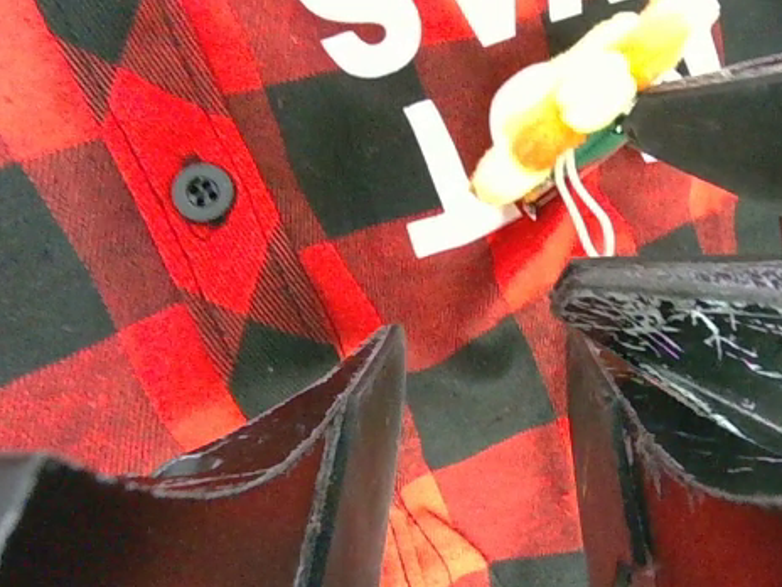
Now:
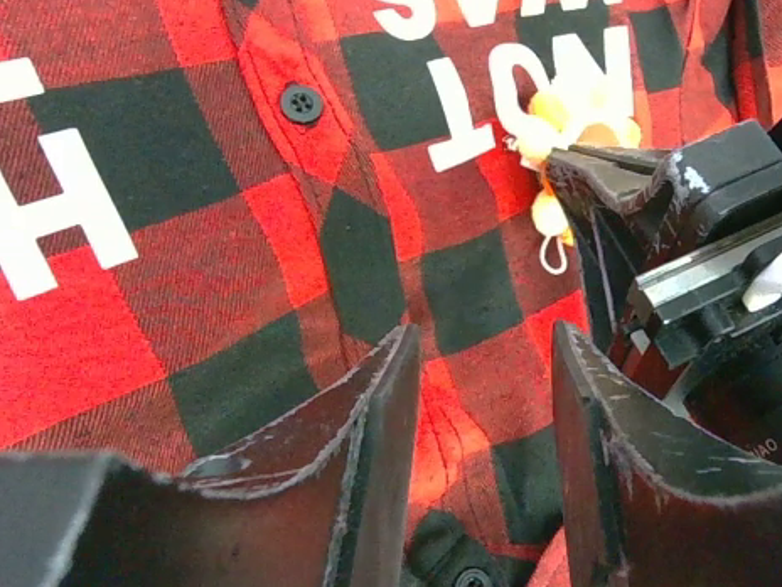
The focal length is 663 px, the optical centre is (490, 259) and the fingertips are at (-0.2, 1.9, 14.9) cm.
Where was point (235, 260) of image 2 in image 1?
[105, 436]
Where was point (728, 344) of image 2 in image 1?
out of view
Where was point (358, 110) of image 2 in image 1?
[295, 186]
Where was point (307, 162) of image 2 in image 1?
[212, 279]
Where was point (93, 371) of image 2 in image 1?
out of view
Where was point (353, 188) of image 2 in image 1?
[276, 314]
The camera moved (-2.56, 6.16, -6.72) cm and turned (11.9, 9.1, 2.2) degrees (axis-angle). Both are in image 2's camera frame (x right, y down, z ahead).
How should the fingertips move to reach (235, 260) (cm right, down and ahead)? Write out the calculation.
In image 1: (105, 436)
Lens distortion: small
Corrected for the turn = (105, 436) rotated by (-11.9, -9.1, -2.2) degrees = (-86, 649)
Parallax in y = 649 - 260 = 389 px
Pixels from centre = 649 - 259 = 390 px
Depth = (focal length * move down - pixels from centre * move ahead) / parallax = (663 * 6.16 - 390 * (-6.72)) / 389 = (4084.08 - (-2620.8)) / 389 = 6704.88 / 389 = 17.2 cm
Right of the camera = (x - centre x) * depth / focal length = (235 - 490) * 17.2 / 663 = -6.6 cm
Down from the camera = (y - centre y) * depth / focal length = (260 - 259) * 17.2 / 663 = 0.0 cm
From the fingertips = (right, down, depth) - fingertips = (-6.6, 0.0, 17.2) - (-0.2, 1.9, 14.9) = (-6.4, -1.9, 2.3) cm
Between the fingers? no
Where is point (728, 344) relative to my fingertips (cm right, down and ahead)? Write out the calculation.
In image 1: out of view, so can't triangulate
Depth by eye: about 13.3 cm
Right of the camera = (x - centre x) * depth / focal length = (728 - 490) * 13.3 / 663 = 4.8 cm
Down from the camera = (y - centre y) * depth / focal length = (344 - 259) * 13.3 / 663 = 1.7 cm
From the fingertips = (right, down, depth) - fingertips = (4.8, 1.7, 13.3) - (-0.2, 1.9, 14.9) = (5.0, -0.2, -1.6) cm
Between the fingers? maybe
